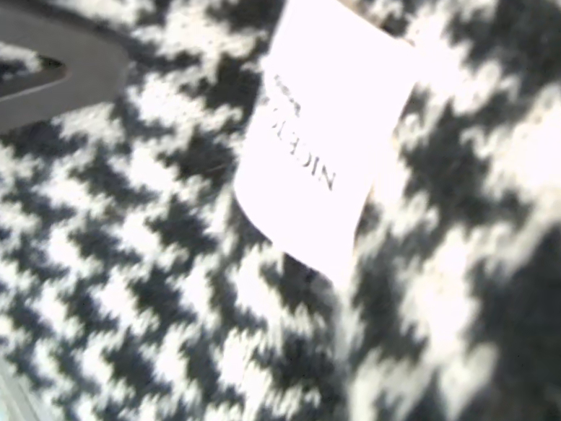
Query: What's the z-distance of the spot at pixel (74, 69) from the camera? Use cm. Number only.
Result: 12.5
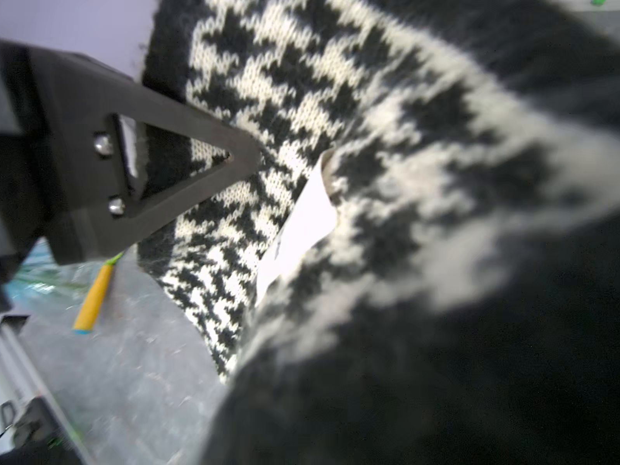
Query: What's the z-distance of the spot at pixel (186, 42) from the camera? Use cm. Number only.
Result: 9.2
